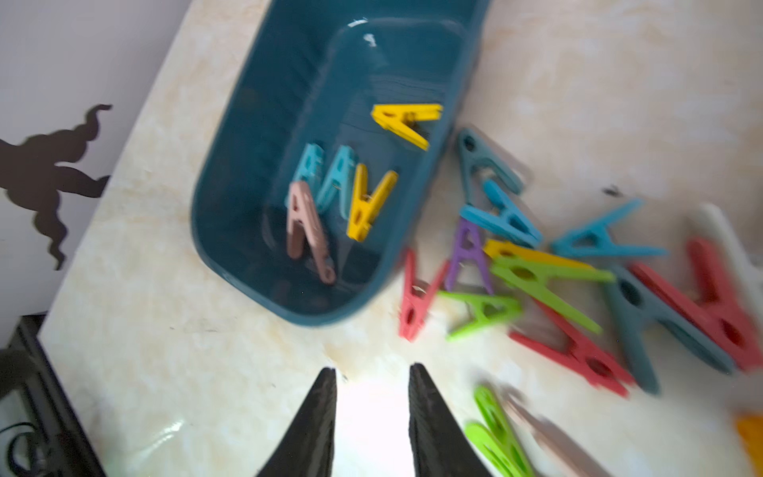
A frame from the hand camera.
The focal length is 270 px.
1. If a laser dot intended for the green peg @ (x=507, y=305) fell on the orange clothespin @ (x=303, y=222), would the dot be off to the right or left of where it should be?
left
2. The arm must reach the green peg @ (x=507, y=305), starting from the orange clothespin @ (x=303, y=222); which direction across the image is that, right or left?
right
